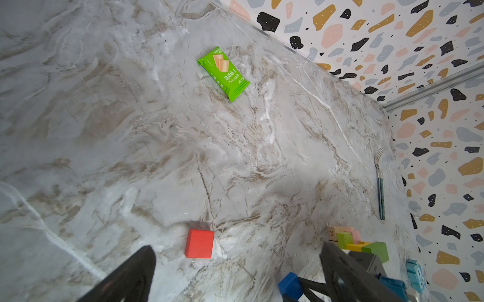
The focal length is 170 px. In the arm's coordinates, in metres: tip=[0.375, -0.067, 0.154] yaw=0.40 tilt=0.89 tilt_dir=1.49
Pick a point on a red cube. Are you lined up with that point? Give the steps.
Red cube: pixel (199, 243)
Where the gripper would land if lowered vertically: (179, 234)
Offset right in the picture ≈ 0.022 m
Offset up in the picture ≈ -0.010 m
Picture right, in the arm's axes = (cos(yaw), sin(yaw)) = (cos(0.40), sin(0.40)) = (0.921, 0.389)
Picture up, in the arm's axes = (-sin(yaw), cos(yaw)) = (-0.389, 0.921)
Move = offset right × picture right + offset up × picture up = 0.022 × (0.921, 0.389) + (-0.010) × (-0.389, 0.921) = (0.024, -0.001) m
Goal = tip + move = (0.375, -0.067) + (0.024, -0.001) = (0.399, -0.068) m
Length of the move = √(0.024² + (-0.001)²) = 0.024 m
Lined up (within 0.02 m)? 0.024 ≥ 0.02, so no
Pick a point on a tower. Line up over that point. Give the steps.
Tower: pixel (348, 239)
Where the gripper would land if lowered vertically: (179, 234)
Offset right in the picture ≈ 0.323 m
Offset up in the picture ≈ -0.024 m
Picture right, in the arm's axes = (cos(yaw), sin(yaw)) = (cos(0.40), sin(0.40)) = (0.921, 0.389)
Picture up, in the arm's axes = (-sin(yaw), cos(yaw)) = (-0.389, 0.921)
Move = offset right × picture right + offset up × picture up = 0.323 × (0.921, 0.389) + (-0.024) × (-0.389, 0.921) = (0.307, 0.104) m
Goal = tip + move = (0.375, -0.067) + (0.307, 0.104) = (0.682, 0.037) m
Length of the move = √(0.307² + 0.104²) = 0.324 m
Lined up before moving (within 0.02 m)? 0.324 ≥ 0.02, so no
